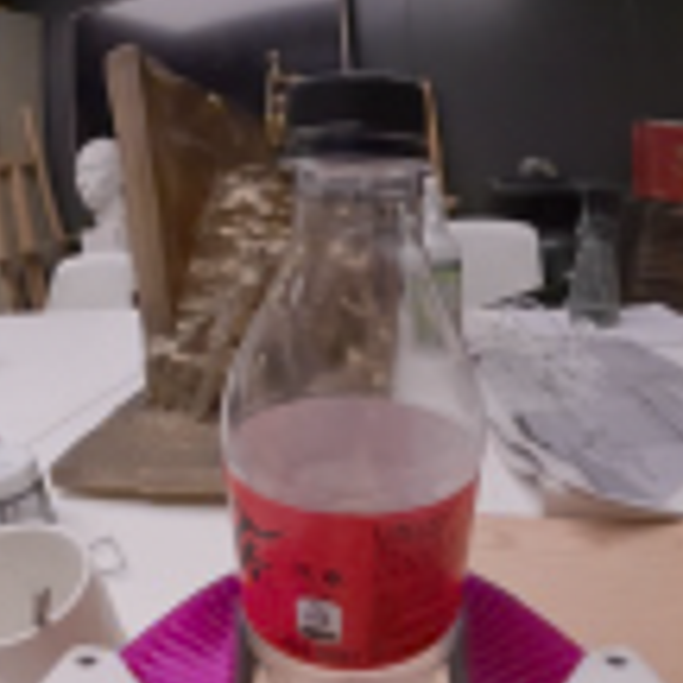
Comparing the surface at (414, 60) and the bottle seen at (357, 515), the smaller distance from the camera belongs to the bottle seen at (357, 515).
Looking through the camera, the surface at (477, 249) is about 153.1 centimetres away.
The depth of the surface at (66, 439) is 53.8 centimetres.
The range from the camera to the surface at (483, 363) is 63.1 centimetres.
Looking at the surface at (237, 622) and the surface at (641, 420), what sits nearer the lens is the surface at (237, 622).
